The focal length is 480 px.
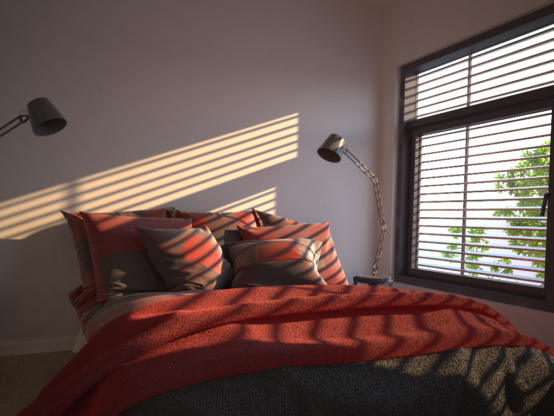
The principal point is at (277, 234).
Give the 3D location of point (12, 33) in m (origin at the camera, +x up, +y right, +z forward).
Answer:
(1.32, -1.74, 3.15)

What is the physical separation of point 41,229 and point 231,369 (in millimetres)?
2322

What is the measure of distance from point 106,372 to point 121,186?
218 centimetres

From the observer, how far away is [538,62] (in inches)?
127

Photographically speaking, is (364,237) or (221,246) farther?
(364,237)

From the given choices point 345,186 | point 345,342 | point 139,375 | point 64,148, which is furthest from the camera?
point 345,186

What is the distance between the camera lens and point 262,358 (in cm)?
158

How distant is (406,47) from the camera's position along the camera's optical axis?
4.17 metres

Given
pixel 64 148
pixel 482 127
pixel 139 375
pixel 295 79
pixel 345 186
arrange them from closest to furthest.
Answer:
pixel 139 375 → pixel 64 148 → pixel 482 127 → pixel 295 79 → pixel 345 186

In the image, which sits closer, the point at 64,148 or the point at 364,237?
the point at 64,148

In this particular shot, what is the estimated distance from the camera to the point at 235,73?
12.6 ft

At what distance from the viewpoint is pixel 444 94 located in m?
4.00

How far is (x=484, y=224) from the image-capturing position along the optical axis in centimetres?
362

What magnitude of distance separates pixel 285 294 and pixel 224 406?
829 millimetres

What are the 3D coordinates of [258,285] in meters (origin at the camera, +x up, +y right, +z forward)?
(-0.30, -0.11, 2.84)

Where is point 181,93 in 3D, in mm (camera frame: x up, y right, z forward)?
(1072, -727, 3648)

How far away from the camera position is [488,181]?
3.60 metres

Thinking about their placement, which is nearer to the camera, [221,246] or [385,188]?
[221,246]

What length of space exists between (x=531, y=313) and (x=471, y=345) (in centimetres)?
138

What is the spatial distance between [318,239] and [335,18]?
2.08 metres

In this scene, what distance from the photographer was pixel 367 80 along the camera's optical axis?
438 cm

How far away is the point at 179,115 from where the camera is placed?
365cm

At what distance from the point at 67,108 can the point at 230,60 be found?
1.29 meters
